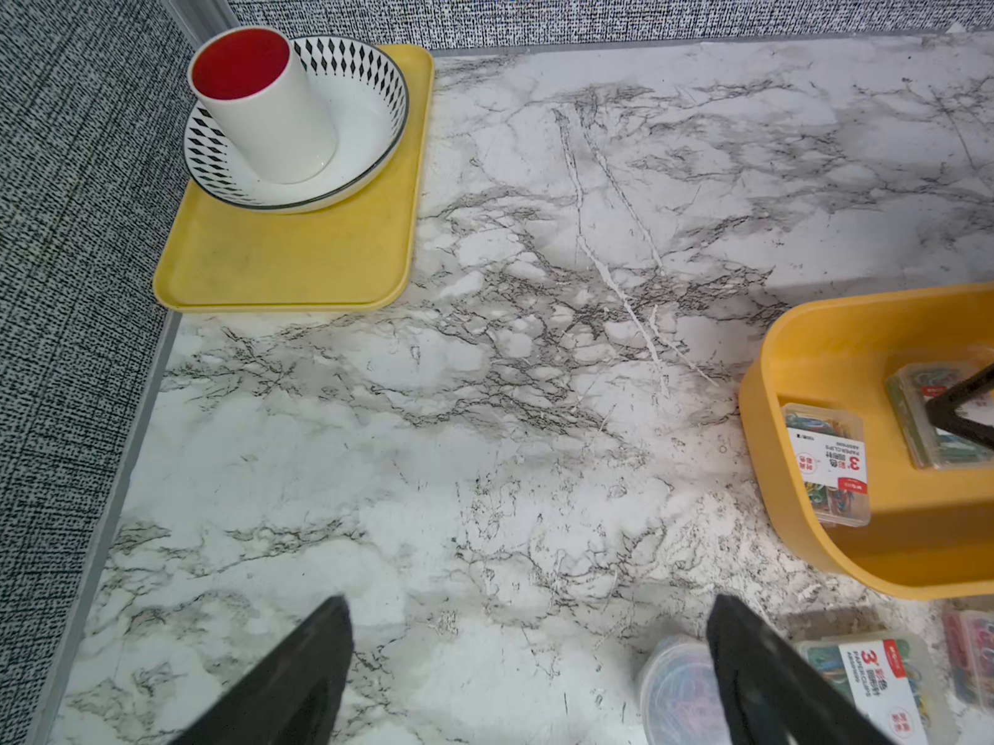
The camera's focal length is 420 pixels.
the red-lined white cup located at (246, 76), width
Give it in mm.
Approximately 77 mm.
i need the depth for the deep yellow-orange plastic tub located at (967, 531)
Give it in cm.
Approximately 27.3 cm.
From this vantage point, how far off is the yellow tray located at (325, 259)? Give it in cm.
Approximately 36.1 cm.
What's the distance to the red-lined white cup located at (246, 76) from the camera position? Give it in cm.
Approximately 33.6 cm.
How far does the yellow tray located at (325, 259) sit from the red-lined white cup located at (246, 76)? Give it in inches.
Approximately 5.7 in.
